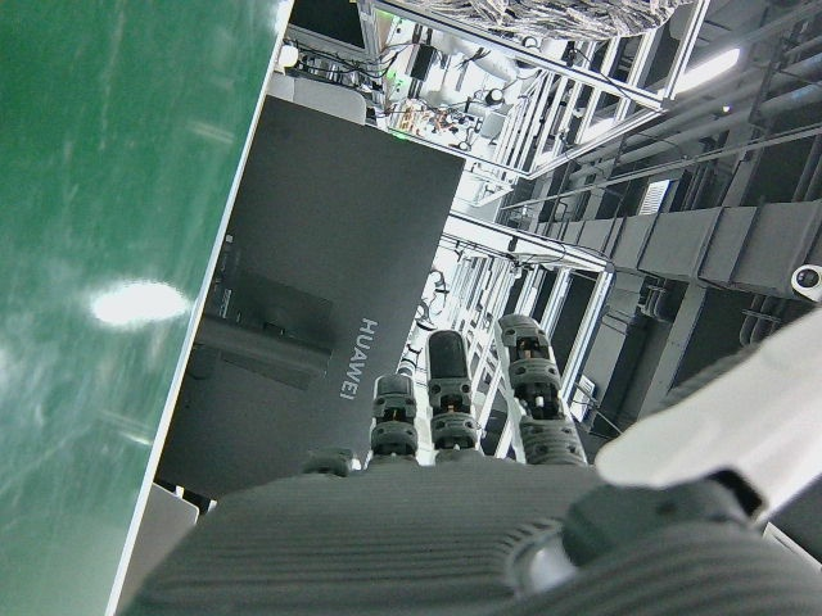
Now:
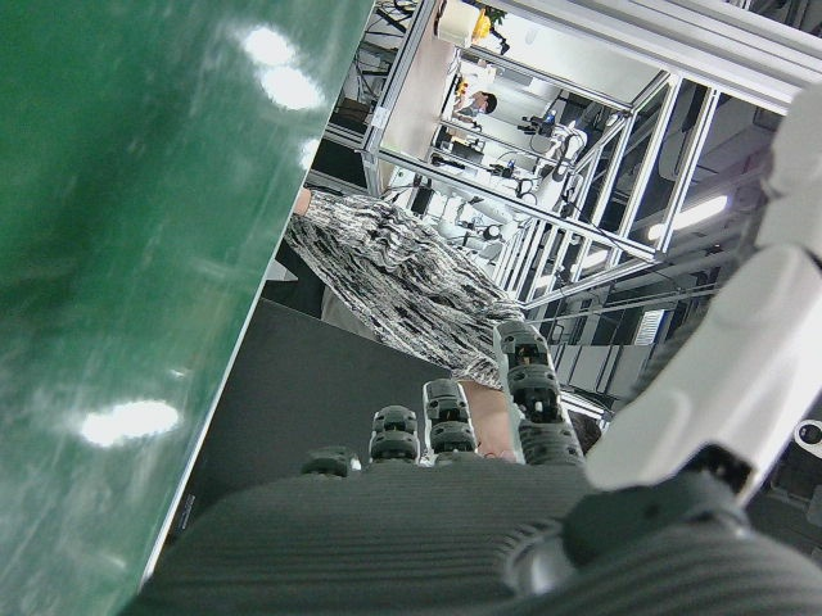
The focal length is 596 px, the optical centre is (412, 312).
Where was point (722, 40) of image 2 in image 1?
out of view
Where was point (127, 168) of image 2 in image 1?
out of view
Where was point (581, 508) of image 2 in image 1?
on the gripper
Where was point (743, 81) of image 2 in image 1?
out of view
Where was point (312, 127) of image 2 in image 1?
out of view
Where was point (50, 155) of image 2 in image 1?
out of view
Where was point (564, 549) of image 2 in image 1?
on the gripper
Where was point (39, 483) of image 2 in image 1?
out of view
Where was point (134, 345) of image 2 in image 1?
out of view
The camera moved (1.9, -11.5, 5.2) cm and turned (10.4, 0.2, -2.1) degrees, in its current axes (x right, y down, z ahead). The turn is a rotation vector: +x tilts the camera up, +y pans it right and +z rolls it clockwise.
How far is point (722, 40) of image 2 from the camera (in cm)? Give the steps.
Match in image 1: out of view, so can't triangulate
Depth by eye ≈ 53.0 cm
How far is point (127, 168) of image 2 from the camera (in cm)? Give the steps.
Match in image 1: out of view, so can't triangulate
Depth by eye ≈ 13.1 cm
